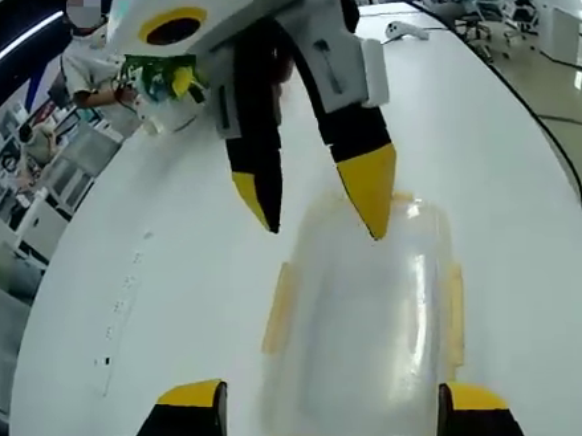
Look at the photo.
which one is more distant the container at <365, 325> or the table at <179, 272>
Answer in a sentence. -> Of the two, the container at <365, 325> and the table at <179, 272>, the farther is the table.
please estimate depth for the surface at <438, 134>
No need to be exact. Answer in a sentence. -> The surface at <438, 134> is at a depth of 332 mm.
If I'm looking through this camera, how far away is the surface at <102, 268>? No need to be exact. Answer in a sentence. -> From the viewpoint of this photo, the surface at <102, 268> is 451 mm away.
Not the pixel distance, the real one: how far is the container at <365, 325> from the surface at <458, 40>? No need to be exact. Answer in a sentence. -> Taking depth into account, the container at <365, 325> and the surface at <458, 40> are 804 mm apart.
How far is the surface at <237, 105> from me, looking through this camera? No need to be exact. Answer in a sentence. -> The z-distance from the camera to the surface at <237, 105> is 150 mm.
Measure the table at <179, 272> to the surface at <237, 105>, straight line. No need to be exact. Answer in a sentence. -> The straight-line distance between the table at <179, 272> and the surface at <237, 105> is 262 mm.
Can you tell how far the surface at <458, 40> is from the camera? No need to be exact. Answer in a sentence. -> The scene depth at the surface at <458, 40> is 570 mm.
